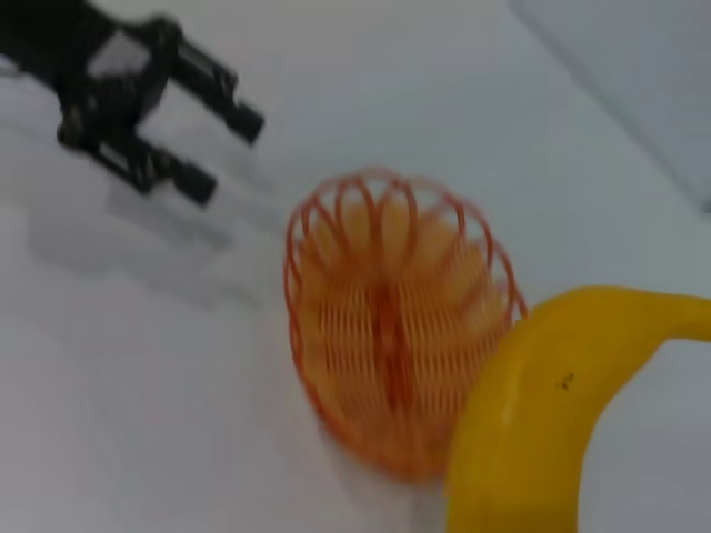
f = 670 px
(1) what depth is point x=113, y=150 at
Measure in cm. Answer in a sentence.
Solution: The distance between the camera and point x=113, y=150 comes out to 31.4 cm.
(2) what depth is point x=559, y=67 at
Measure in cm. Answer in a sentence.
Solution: The distance between the camera and point x=559, y=67 comes out to 56.7 cm.
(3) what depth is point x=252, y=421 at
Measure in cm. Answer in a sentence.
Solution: The distance between the camera and point x=252, y=421 comes out to 32.2 cm.
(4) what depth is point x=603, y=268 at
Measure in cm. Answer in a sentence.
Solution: The distance between the camera and point x=603, y=268 comes out to 42.8 cm.
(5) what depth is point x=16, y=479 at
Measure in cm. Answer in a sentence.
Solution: The distance between the camera and point x=16, y=479 comes out to 28.8 cm.
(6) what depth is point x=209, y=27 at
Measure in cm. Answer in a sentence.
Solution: The distance between the camera and point x=209, y=27 comes out to 52.0 cm.
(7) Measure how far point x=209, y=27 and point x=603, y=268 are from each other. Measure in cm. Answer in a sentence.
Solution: distance from point x=209, y=27 to point x=603, y=268 is roughly 34.0 cm
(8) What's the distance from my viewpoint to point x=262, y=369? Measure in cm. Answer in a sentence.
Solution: From the viewpoint of this photo, point x=262, y=369 is 34.1 cm away.
